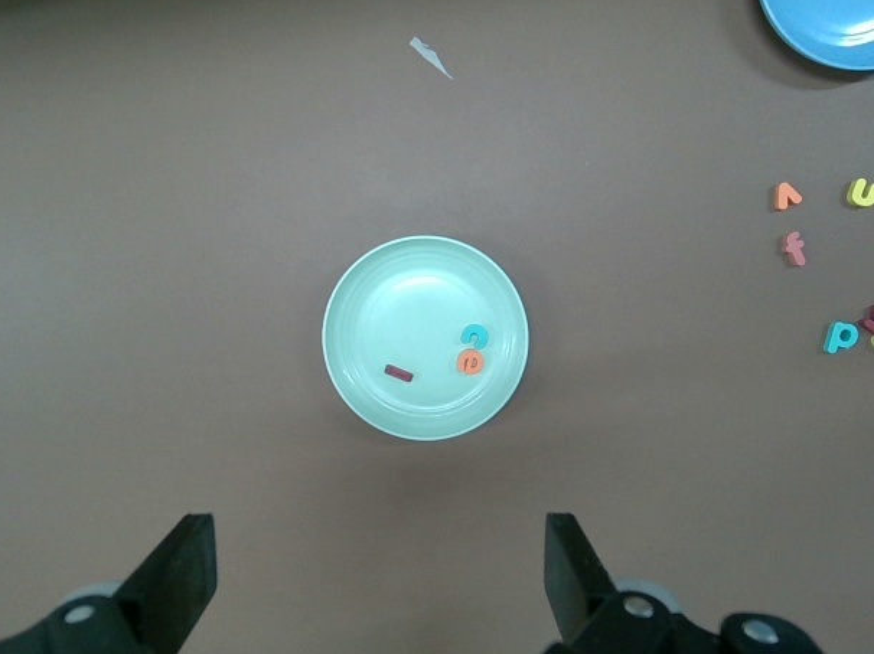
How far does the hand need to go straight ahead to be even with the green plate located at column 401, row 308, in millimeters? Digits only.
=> 395
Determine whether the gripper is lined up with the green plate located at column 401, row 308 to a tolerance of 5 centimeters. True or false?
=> True.
